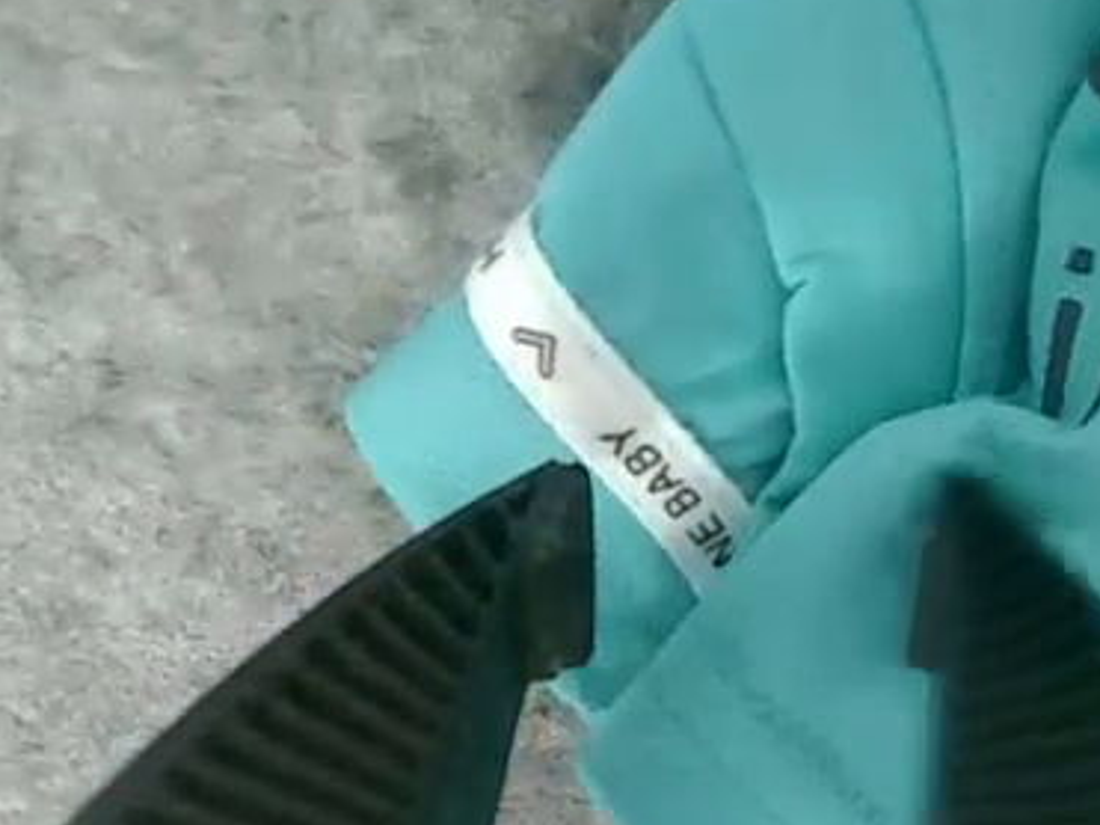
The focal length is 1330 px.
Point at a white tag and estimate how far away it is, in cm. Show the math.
Position in the image: (538, 333)
Opposite edges: (485, 255), (725, 566)
Size in pixels = √((725 - 485)² + (566 - 255)²) = 393 px
Physical size ≈ 3.9 cm
Distance from the camera = focal length × physical size / size in pixels = 1330 × 3.9 / 393 = 13.2 cm
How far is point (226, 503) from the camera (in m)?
0.195
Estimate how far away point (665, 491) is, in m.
0.131
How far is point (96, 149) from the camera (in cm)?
16.9
